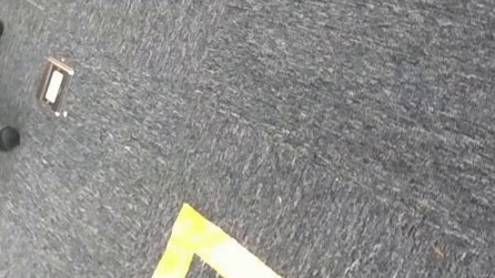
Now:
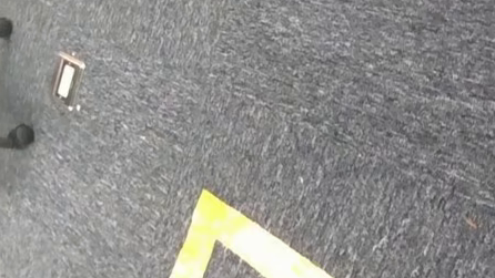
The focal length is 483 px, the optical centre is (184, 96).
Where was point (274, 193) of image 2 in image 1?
[253, 211]
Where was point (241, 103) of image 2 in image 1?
[225, 121]
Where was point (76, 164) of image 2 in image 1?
[60, 169]
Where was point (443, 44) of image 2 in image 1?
[421, 77]
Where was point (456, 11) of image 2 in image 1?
[435, 46]
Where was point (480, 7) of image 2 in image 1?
[457, 43]
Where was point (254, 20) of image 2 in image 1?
[242, 40]
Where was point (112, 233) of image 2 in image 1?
[93, 240]
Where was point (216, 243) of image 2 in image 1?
[195, 256]
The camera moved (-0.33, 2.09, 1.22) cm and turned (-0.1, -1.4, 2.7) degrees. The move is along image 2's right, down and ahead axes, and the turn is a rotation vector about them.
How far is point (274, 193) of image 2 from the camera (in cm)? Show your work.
Same point in image 1: (253, 211)
Lens distortion: small
Without the rotation = (253, 211) rotated by (0.1, 1.4, -2.7) degrees = (270, 207)
Parallax in y = 207 − 193 = 14 px
Pixels from centre = 207 − 96 = 111 px
Depth = (focal length × move down − pixels from centre × move ahead) ÷ parallax = (483 × 2.09 − 111 × 1.22) ÷ 14 = (1009.47 − 135.42) ÷ 14 = 874.05 ÷ 14 = 62.4 cm
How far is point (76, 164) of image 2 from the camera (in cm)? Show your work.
Same point in image 1: (60, 169)
Lens distortion: small
Without the rotation = (60, 169) rotated by (0.1, 1.4, -2.7) degrees = (76, 173)
Parallax in y = 173 − 164 = 9 px, too small to triangulate
Depth ≈ 89.5 cm
